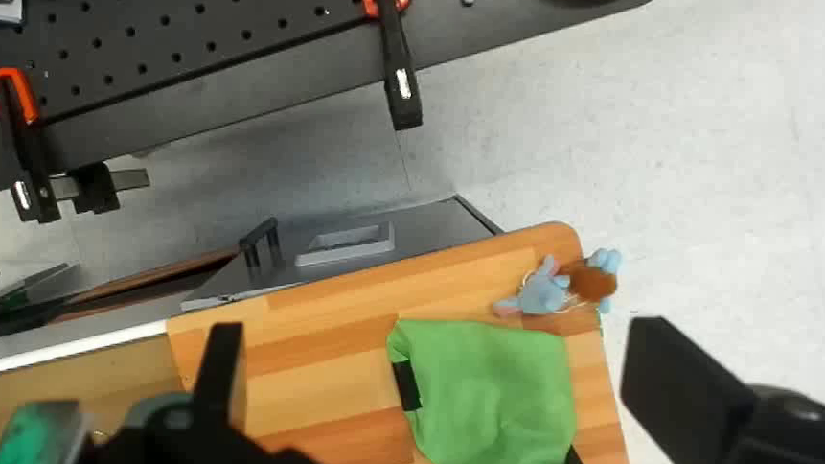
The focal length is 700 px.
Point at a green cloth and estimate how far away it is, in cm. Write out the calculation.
Position in the image: (492, 424)
Endpoints: (419, 408), (574, 413)
Size in pixels = √((574 − 419)² + (413 − 408)²) = 155 px
Physical size ≈ 13.7 cm
Distance from the camera = focal length × physical size / size in pixels = 700 × 13.7 / 155 = 61.9 cm
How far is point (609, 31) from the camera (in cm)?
114.7
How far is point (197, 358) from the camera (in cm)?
68.1
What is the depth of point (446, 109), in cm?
118.6
